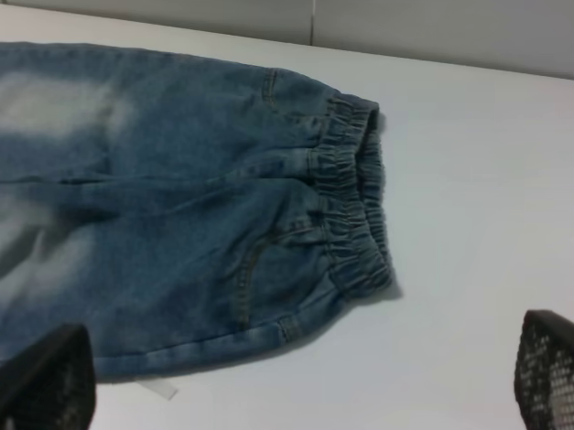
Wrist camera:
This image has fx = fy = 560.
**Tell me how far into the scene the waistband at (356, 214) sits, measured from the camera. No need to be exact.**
Roughly 476 mm.

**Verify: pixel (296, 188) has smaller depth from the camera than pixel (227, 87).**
Yes.

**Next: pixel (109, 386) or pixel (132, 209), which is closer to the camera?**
Pixel (109, 386).

